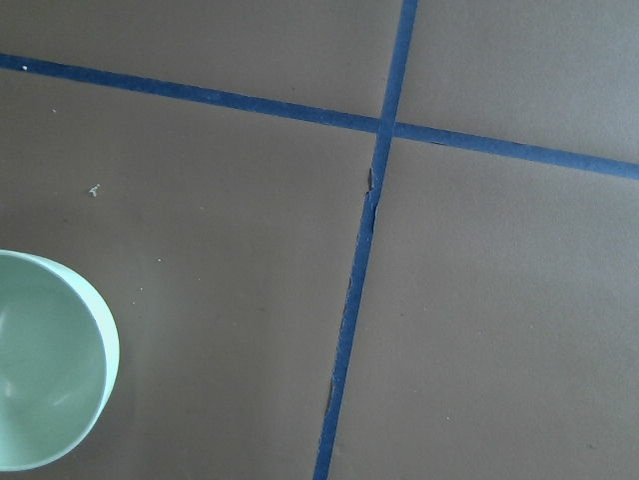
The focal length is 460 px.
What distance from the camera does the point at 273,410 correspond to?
1.094 ft

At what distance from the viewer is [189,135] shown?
1.046 feet

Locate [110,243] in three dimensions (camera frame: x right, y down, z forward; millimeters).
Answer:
(-149, 4, 327)

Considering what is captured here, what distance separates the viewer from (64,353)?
32.2 cm

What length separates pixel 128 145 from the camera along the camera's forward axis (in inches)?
12.62

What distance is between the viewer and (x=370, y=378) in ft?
1.08

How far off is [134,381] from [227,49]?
244 mm

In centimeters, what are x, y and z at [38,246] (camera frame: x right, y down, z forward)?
(-20.1, 0.6, 32.9)

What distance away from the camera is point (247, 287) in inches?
12.86

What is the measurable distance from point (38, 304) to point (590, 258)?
15.11 inches

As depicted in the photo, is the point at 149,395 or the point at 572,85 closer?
the point at 572,85

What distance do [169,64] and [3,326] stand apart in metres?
0.21

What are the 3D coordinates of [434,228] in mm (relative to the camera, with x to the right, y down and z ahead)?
(79, -7, 320)

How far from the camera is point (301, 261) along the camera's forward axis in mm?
324

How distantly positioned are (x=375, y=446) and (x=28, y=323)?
0.26 metres

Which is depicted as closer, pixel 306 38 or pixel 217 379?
pixel 306 38

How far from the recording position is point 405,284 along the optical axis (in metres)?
0.32

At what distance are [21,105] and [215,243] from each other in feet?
0.54

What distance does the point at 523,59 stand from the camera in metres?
0.31

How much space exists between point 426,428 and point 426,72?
249mm
